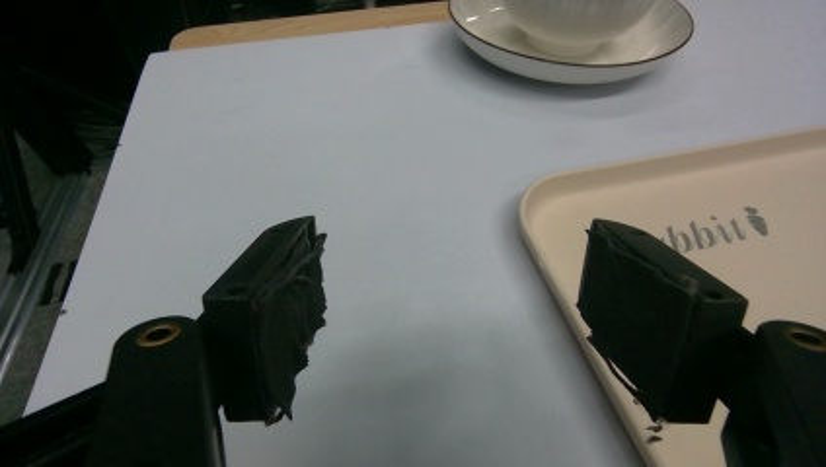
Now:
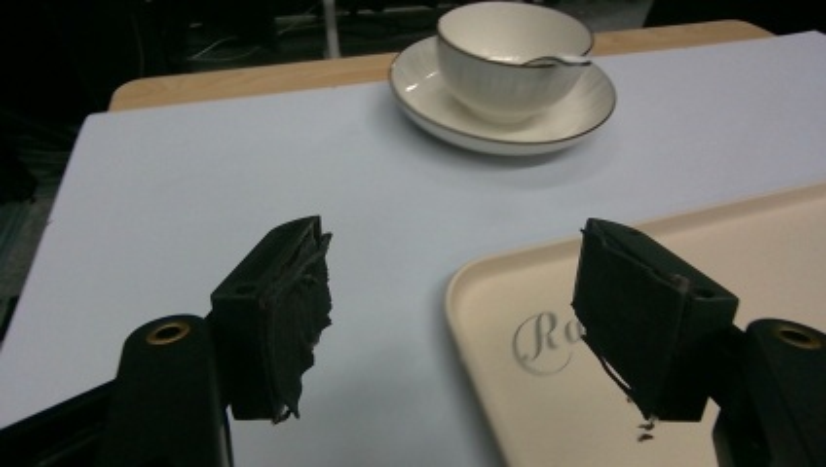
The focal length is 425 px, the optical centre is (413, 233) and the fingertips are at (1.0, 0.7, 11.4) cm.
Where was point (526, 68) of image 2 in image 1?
out of view
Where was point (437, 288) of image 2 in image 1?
[508, 208]
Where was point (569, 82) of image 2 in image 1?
[644, 6]
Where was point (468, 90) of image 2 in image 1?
[535, 15]
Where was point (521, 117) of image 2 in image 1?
[591, 47]
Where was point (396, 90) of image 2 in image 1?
[456, 20]
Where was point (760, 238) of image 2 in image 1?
out of view
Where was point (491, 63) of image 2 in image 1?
out of view
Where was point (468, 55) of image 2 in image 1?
out of view
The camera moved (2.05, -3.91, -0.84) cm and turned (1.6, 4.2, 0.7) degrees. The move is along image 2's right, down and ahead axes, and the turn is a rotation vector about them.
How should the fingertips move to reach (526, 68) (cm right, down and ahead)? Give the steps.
Match in image 1: out of view, so can't triangulate
Depth by eye ≈ 27.1 cm
Right of the camera = (x - centre x) × depth / focal length = (526 - 413) × 27.1 / 425 = 7.2 cm
Down from the camera = (y - centre y) × depth / focal length = (68 - 233) × 27.1 / 425 = -10.5 cm
From the fingertips = (right, down, depth) - fingertips = (7.2, -10.5, 27.1) - (1.0, 0.7, 11.4) = (6.2, -11.2, 15.7) cm
Is that point where the fingertips would close? no
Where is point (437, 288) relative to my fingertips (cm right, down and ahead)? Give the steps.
Match in image 1: (508, 208)
Lens distortion: small
With the camera's turn undone = (508, 208) rotated by (-1.6, -4.2, -0.7) degrees = (475, 219)
Parallax in y = 219 - 288 = -69 px
Pixels from centre = 219 - 233 = -14 px
Depth = (focal length × move down - pixels from centre × move ahead) / parallax = (425 × (-3.91) - (-14) × (-0.84)) / (-69) = (-1661.75 - 11.76) / (-69) = -1673.51 / (-69) = 24.3 cm
Right of the camera = (x - centre x) × depth / focal length = (437 - 413) × 24.3 / 425 = 1.4 cm
Down from the camera = (y - centre y) × depth / focal length = (288 - 233) × 24.3 / 425 = 3.1 cm
From the fingertips = (right, down, depth) - fingertips = (1.4, 3.1, 24.3) - (1.0, 0.7, 11.4) = (0.4, 2.4, 12.9) cm
Is that point where the fingertips would close? no
